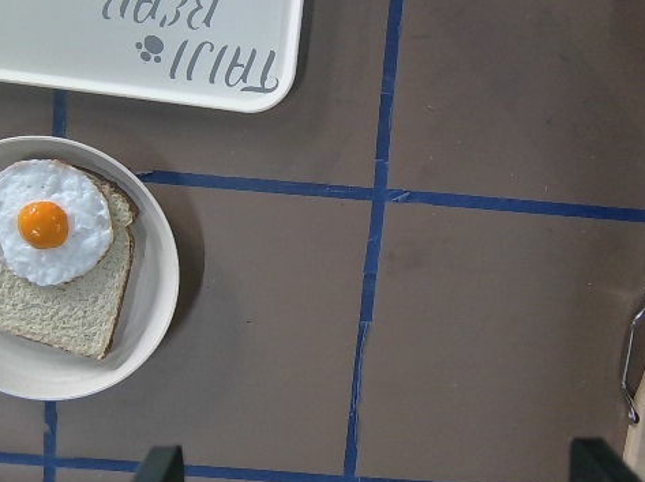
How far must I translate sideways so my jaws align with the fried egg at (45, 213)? 21.2 centimeters to the left
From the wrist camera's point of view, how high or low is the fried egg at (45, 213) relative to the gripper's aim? 3.6 centimeters up
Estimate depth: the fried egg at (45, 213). ~45.0 centimeters
